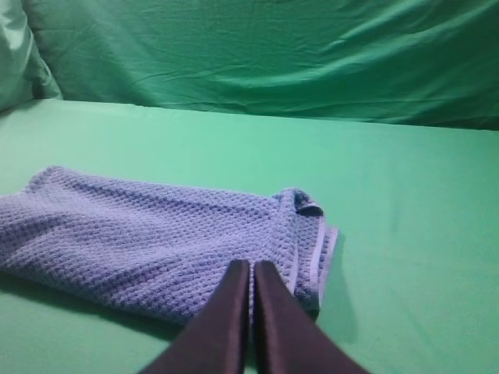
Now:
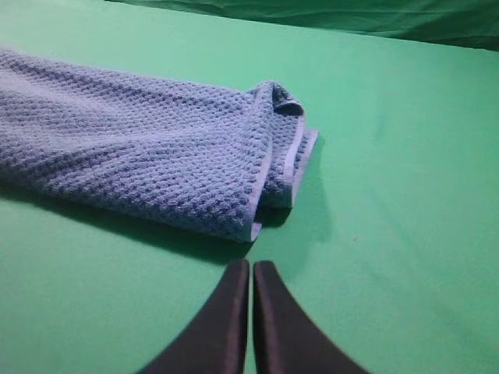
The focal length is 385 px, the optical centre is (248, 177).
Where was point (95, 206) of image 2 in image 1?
[151, 317]
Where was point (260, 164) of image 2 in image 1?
[288, 273]
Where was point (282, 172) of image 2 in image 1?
[308, 279]
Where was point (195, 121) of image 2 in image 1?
[229, 228]
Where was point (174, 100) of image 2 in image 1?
[210, 209]
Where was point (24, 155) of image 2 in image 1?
[91, 273]
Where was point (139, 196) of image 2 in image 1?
[188, 309]
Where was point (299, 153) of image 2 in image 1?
[322, 253]
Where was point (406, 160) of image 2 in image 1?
[421, 254]
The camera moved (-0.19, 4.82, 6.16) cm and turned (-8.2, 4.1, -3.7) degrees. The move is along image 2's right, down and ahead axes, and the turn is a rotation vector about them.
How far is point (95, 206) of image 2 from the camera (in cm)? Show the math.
In image 1: (151, 317)
Lens distortion: small
With the camera's turn undone = (151, 317) rotated by (8.2, -4.1, 3.7) degrees = (119, 252)
Shift in y = 252 - 206 = 46 px
Pixels from centre = 252 - 177 = 75 px
Depth = (focal length * move down - pixels from centre * move ahead) / shift = (385 * 4.82 - 75 * 6.16) / 46 = (1855.7 - 462) / 46 = 1393.7 / 46 = 30.3 cm
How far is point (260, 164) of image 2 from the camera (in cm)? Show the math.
In image 1: (288, 273)
Lens distortion: small
With the camera's turn undone = (288, 273) rotated by (8.2, -4.1, 3.7) degrees = (255, 217)
Shift in y = 217 - 164 = 53 px
Pixels from centre = 217 - 177 = 40 px
Depth = (focal length * move down - pixels from centre * move ahead) / shift = (385 * 4.82 - 40 * 6.16) / 53 = (1855.7 - 246.4) / 53 = 1609.3 / 53 = 30.4 cm
